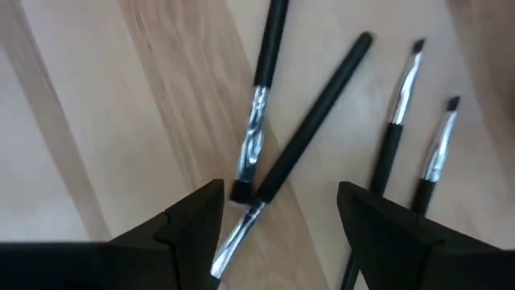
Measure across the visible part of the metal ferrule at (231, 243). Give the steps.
Actual span ≈ 3.9 cm
Edge pixels: (212, 274), (257, 203)
Span in the image = √((257 - 212)² + (274 - 203)²) = 84 px
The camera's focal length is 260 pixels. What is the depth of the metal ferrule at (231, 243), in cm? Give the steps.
Depth = focal length × actual span / span in the image = 260 × 3.9 / 84 = 12.1 cm
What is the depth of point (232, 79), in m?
0.113
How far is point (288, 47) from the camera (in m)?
0.111
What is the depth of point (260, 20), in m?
0.111
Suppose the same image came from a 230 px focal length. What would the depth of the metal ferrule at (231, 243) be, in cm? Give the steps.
Depth = focal length × actual span / span in the image = 230 × 3.9 / 84 = 10.7 cm
